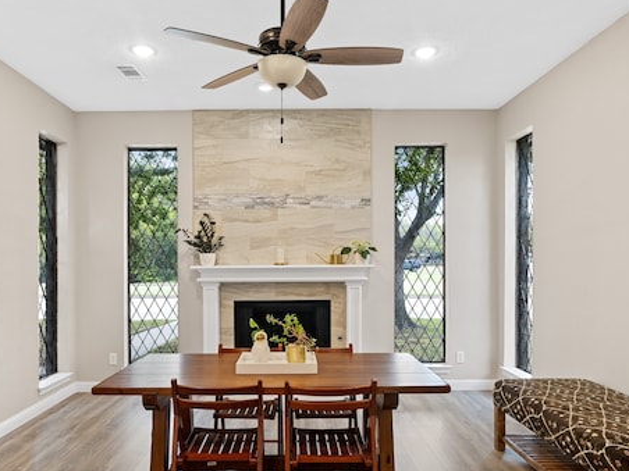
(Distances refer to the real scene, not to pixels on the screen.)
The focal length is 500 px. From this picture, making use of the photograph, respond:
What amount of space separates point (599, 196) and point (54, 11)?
3627mm

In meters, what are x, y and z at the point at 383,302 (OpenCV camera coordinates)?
(0.68, 0.67, 5.04)

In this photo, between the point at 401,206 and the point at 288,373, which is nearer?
the point at 288,373

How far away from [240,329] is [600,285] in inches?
122

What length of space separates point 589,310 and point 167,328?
3709mm

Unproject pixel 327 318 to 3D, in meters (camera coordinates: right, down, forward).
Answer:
(0.13, 0.83, 4.98)

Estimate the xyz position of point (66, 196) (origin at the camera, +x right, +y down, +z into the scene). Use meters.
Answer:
(-2.40, -0.37, 4.79)

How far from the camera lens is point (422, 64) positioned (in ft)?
12.9

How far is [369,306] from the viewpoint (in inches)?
198

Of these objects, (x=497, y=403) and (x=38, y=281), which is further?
(x=38, y=281)

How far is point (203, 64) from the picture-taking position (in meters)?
3.82

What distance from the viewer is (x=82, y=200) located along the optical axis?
4961 mm

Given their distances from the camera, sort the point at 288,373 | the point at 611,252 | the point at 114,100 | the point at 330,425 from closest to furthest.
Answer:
the point at 288,373, the point at 611,252, the point at 330,425, the point at 114,100

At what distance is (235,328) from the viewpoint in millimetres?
4925

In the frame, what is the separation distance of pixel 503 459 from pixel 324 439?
1.53 m

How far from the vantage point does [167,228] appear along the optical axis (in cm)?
506

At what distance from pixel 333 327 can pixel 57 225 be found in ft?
9.40

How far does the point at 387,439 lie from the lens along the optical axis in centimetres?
238

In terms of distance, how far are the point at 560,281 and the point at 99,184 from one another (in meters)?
4.25

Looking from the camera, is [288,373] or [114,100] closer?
[288,373]

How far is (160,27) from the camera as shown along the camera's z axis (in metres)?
3.22

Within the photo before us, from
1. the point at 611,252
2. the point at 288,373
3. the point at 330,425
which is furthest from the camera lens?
the point at 330,425

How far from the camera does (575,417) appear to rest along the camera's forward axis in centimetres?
253
